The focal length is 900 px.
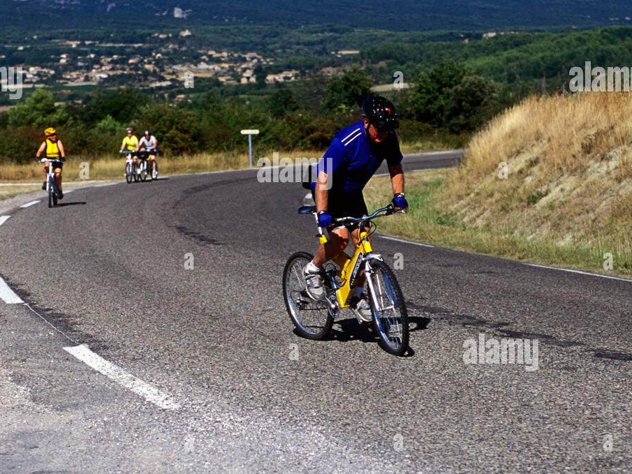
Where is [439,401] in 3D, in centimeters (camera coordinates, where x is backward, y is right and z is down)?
(-548, 74, 99)

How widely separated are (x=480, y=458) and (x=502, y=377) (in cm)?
163

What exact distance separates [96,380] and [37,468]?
167 centimetres

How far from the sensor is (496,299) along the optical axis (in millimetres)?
8933

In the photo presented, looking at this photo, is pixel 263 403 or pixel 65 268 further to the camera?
pixel 65 268

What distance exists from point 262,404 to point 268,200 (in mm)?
16315

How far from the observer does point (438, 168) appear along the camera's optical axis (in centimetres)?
3261

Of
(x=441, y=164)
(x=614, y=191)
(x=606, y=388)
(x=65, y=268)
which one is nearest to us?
(x=606, y=388)

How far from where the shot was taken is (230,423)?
5083 mm

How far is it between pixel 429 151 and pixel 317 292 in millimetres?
42392

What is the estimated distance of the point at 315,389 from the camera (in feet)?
19.0

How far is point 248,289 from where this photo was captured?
9.74 meters

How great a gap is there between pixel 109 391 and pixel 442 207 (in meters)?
14.1

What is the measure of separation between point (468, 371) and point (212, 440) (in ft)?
7.06

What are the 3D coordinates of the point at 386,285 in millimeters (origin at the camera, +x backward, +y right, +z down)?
(-6700, 522, 356)

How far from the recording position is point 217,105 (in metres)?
60.0

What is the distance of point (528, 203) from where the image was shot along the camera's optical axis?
55.3 feet

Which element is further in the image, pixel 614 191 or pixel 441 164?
pixel 441 164

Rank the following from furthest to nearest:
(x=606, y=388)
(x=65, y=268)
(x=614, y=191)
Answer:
(x=614, y=191), (x=65, y=268), (x=606, y=388)

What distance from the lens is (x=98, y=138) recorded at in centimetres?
4281

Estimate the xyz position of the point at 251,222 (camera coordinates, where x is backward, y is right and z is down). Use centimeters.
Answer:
(-1693, -121, -28)

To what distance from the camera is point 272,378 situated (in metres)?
6.09

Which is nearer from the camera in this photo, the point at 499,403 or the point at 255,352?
the point at 499,403
